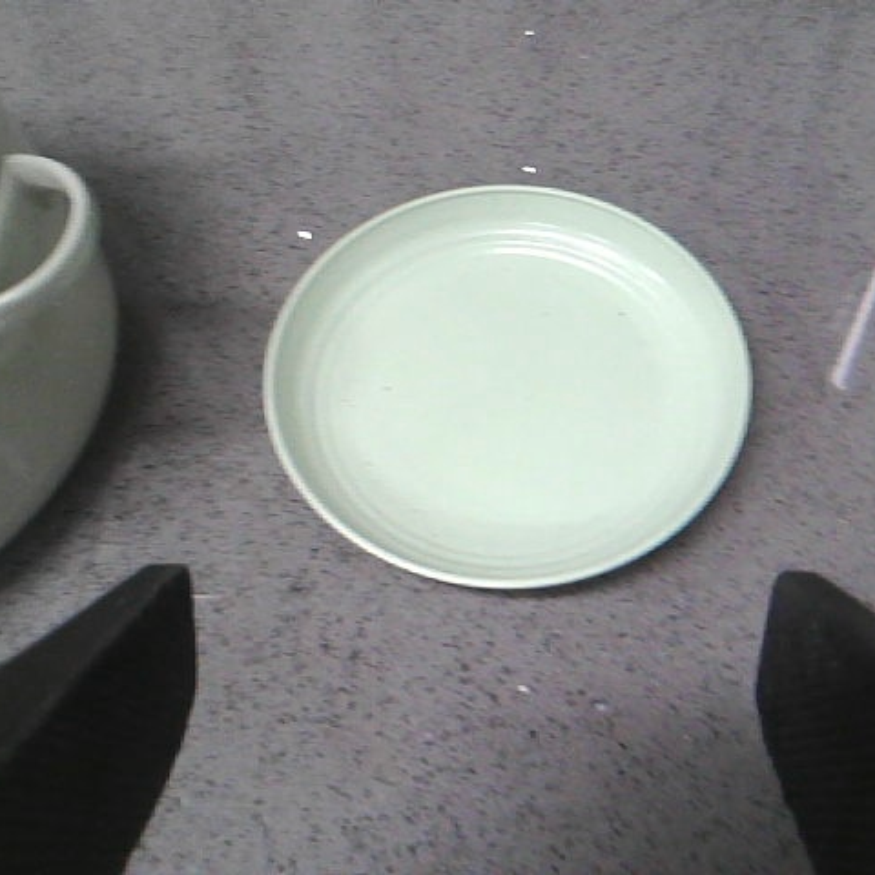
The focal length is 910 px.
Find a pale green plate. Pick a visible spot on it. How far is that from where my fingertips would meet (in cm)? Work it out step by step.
Where the fingertips would meet: at (489, 637), depth ≈ 12.0 cm
Pale green plate: at (509, 372), depth ≈ 39.1 cm
Ahead = object depth - fingertip depth = 39.1 - 12.0 = 27.1 cm
Right of the fingertips ≈ 0.9 cm
Down from the fingertips ≈ -4.6 cm
Straight-line distance = sqrt(ahead^2 + right^2 + down^2) = sqrt(27.1^2 + 0.9^2 + (-4.6)^2) = 27.5 cm
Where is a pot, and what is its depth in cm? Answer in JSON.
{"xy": [10, 319], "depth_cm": 27.6}
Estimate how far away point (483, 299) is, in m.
0.410
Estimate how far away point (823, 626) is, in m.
0.104
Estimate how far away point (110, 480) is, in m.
0.380
